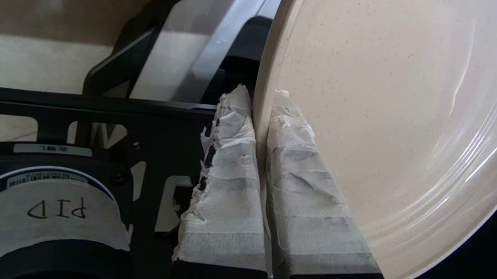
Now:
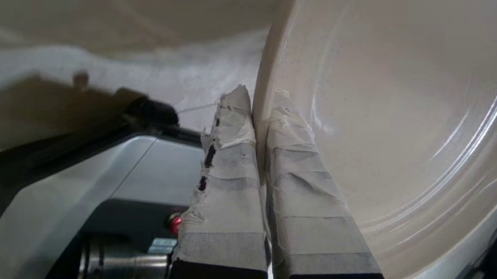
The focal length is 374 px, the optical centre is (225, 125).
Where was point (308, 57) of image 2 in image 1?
moved
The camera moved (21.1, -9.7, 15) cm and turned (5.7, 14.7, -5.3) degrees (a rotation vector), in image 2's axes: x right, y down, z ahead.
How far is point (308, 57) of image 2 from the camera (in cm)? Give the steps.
In image 1: it moved, so can't triangulate
Depth ≈ 14.3 cm
